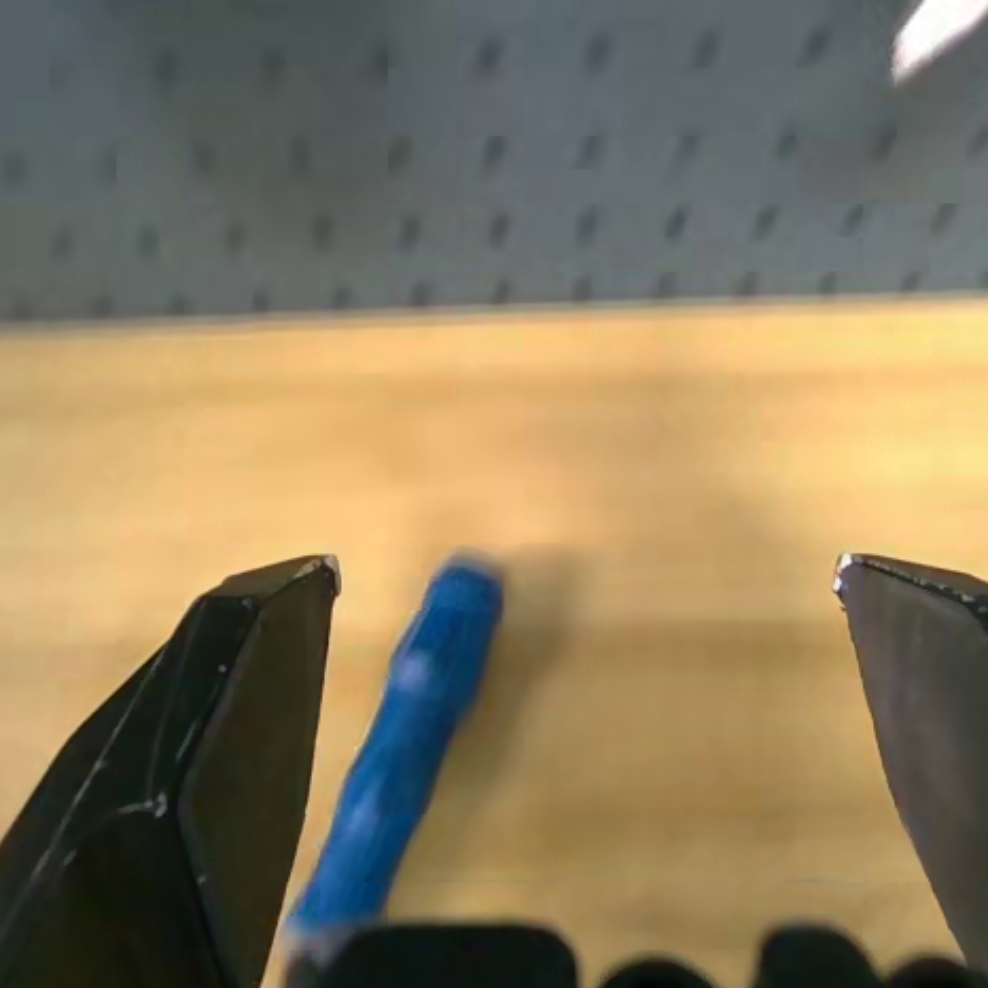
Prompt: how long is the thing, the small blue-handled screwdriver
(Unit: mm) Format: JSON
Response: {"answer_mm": 86}

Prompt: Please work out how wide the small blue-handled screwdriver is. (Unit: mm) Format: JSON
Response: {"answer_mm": 17}

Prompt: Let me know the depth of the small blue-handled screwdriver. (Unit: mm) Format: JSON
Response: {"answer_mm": 182}

